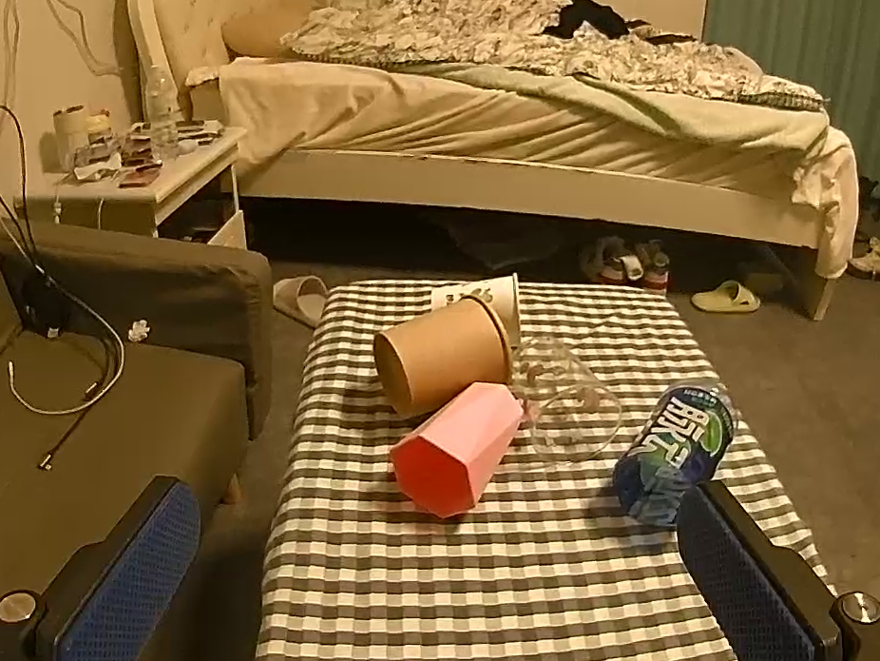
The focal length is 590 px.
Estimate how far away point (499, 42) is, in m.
1.50
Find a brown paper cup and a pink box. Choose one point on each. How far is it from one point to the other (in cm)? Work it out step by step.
Brown paper cup: pixel (455, 346), depth ≈ 44.4 cm
Pink box: pixel (445, 462), depth ≈ 36.7 cm
Difference across the image ≈ 7.1 cm
Depth difference = 44.4 - 36.7 = 7.7 cm
Distance = √(difference across the image² + depth difference²) = √(7.1² + 7.7²) = 10.5 cm
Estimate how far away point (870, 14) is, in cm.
226.8
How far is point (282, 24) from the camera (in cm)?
159.7
